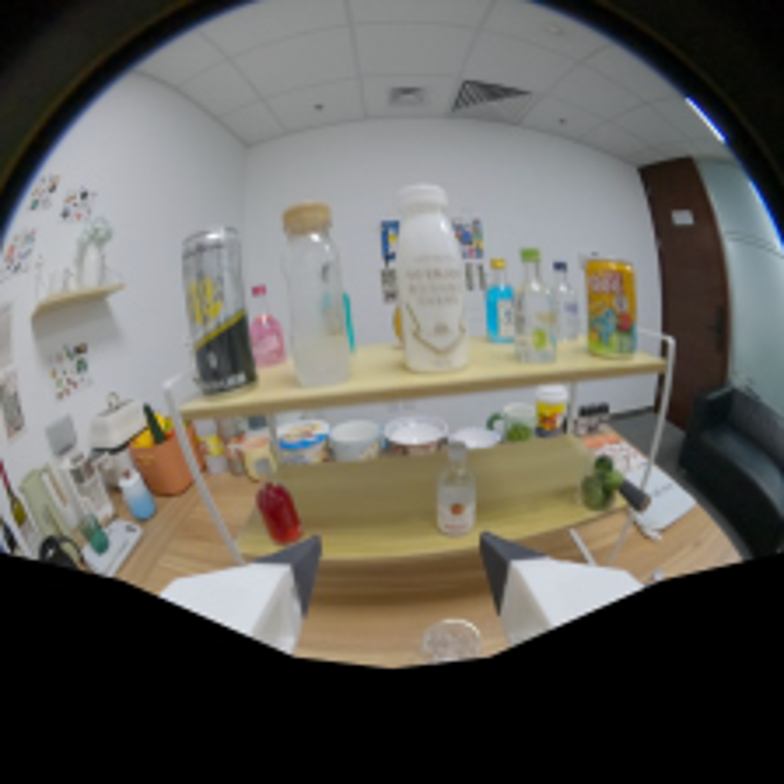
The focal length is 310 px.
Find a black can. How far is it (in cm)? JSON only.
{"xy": [218, 313], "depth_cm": 20.9}
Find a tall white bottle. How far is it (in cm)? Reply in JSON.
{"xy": [428, 278], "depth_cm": 20.8}
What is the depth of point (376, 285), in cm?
191.7
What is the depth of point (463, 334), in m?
0.227
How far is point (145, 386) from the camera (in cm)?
89.3
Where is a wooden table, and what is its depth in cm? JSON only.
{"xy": [376, 617], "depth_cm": 33.5}
